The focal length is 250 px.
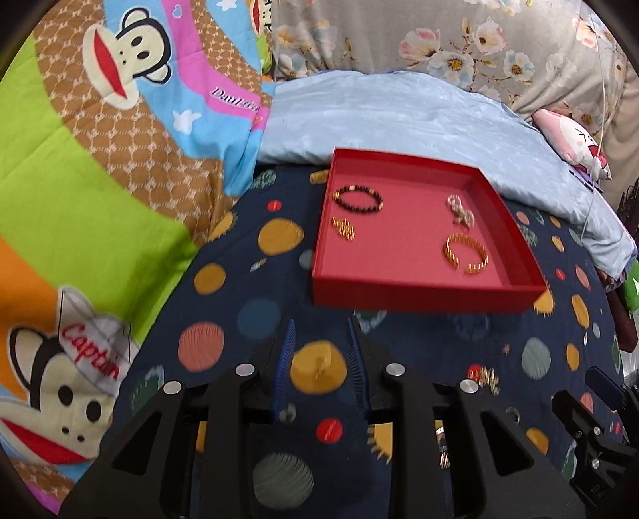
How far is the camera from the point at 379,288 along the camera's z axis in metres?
0.188

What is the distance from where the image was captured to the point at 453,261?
0.251 metres

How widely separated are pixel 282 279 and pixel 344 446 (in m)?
0.166

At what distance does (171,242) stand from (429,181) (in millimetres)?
375

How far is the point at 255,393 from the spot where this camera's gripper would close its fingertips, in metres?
0.066

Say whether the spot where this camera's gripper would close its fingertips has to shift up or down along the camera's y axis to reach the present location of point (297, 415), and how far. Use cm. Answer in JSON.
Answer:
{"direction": "down", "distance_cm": 8.4}

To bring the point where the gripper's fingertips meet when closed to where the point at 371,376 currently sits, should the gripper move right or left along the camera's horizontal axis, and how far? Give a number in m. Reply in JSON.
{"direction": "right", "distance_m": 0.018}

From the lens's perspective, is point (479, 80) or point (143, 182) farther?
point (479, 80)

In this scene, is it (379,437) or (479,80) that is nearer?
(379,437)

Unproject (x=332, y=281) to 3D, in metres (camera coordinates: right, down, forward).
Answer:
(0.010, 0.017, 0.188)

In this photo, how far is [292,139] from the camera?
0.384 metres

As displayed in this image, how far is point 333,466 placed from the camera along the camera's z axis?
0.434 ft

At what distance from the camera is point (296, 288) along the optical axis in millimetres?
238

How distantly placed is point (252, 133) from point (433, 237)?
1.117 feet

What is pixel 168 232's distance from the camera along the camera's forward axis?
235mm

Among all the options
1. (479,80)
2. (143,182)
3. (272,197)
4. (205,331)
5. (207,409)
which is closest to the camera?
(207,409)

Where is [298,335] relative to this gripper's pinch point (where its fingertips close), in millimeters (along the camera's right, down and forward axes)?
(-18, 31, 75)

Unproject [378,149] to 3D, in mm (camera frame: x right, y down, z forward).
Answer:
(97, -181, 366)

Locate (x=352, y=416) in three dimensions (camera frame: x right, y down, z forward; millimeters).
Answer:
(25, 120, 159)

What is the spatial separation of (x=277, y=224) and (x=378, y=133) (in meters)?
0.279

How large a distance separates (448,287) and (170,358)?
25.3 centimetres

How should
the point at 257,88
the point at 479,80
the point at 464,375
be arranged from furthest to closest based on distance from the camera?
1. the point at 479,80
2. the point at 257,88
3. the point at 464,375

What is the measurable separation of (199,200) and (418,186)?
0.321 metres

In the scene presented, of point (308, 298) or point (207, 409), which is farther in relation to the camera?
point (308, 298)

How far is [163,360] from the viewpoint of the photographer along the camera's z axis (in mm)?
182

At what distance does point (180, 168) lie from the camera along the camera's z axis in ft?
0.985

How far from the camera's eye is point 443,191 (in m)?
0.348
